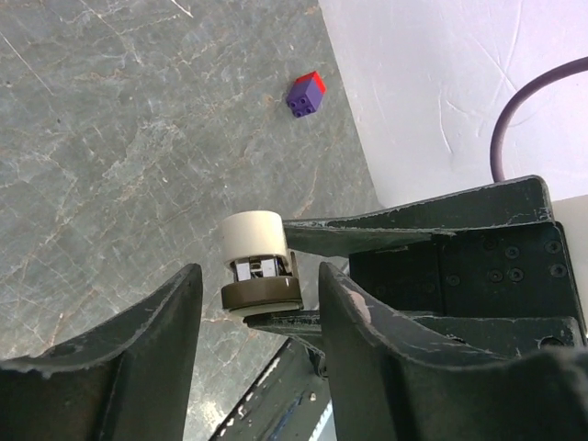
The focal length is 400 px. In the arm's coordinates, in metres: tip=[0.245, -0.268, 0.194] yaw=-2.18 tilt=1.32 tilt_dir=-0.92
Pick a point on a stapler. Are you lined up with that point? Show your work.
Stapler: pixel (257, 241)
Spot straight below the gripper: (258, 271)
Error right in the image ≈ -0.002 m
Error up in the image ≈ 0.011 m
Image right, in the arm's axes = (cos(yaw), sin(yaw)) = (cos(-2.18), sin(-2.18)) = (-0.572, -0.820)
Image up, in the arm's axes = (-sin(yaw), cos(yaw)) = (0.820, -0.572)
Move = error right · image right + error up · image up = -0.002 · (-0.572, -0.820) + 0.011 · (0.820, -0.572) = (0.010, -0.005) m
New position = tip + move = (0.245, -0.268) + (0.010, -0.005) = (0.255, -0.273) m
Distance to move = √(0.010² + (-0.005)²) = 0.011 m
Lined up (within 0.02 m)? 0.011 < 0.02, so yes
